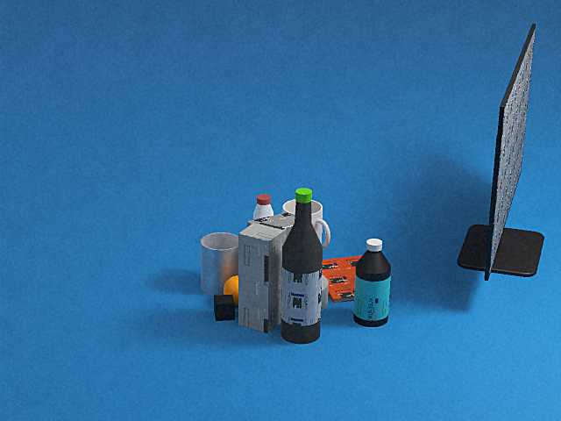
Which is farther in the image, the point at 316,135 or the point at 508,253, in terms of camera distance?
the point at 316,135

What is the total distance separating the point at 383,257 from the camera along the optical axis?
2420 mm

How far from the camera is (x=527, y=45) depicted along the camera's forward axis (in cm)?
269.1

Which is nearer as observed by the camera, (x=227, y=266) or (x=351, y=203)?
(x=227, y=266)

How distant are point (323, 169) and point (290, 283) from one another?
2.887 ft

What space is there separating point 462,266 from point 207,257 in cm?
56.0

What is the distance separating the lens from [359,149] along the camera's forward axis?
331.7cm

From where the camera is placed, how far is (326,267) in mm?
2664

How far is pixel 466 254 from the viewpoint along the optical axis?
8.955ft

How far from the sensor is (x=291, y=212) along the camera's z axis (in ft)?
9.07

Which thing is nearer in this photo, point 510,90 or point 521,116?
point 510,90

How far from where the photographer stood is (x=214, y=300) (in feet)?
8.14

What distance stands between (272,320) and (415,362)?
29.1 cm

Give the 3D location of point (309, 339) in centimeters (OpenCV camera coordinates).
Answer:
(5.6, 24.7, 239.2)

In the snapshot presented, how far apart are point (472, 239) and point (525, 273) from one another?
18.3 centimetres

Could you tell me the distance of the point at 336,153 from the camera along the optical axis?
3.29 metres

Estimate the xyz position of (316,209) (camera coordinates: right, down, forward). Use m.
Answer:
(0.080, -0.003, 2.752)
